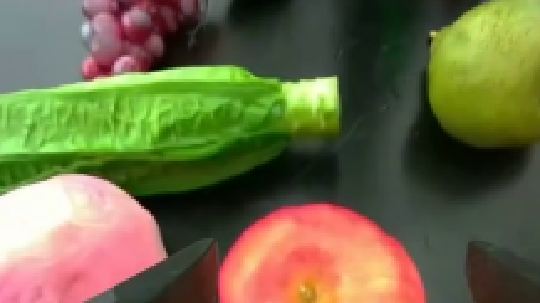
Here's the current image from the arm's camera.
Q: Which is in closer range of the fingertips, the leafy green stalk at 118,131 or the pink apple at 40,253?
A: the pink apple
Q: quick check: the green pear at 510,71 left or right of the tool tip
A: right
